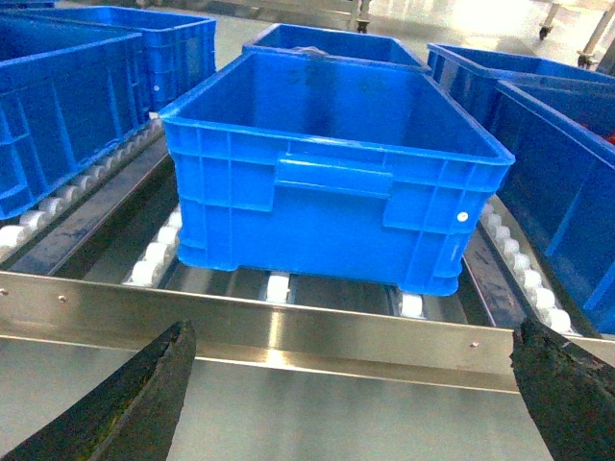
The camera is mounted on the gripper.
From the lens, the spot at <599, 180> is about 0.424 m away.
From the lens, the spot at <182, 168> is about 0.358 m away.
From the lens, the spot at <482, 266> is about 0.447 m away.
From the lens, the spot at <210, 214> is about 0.380 m away.
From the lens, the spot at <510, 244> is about 0.544 m away.
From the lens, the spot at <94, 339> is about 0.399 m away.
